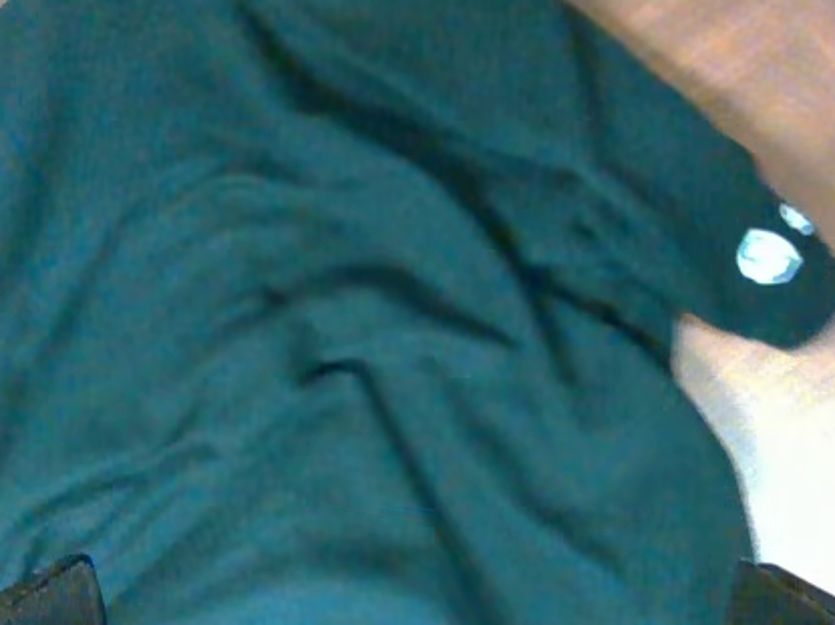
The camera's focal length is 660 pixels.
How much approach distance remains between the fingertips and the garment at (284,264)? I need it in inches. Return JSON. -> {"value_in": 8.1}
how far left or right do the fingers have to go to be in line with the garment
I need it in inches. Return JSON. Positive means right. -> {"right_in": -2.6}
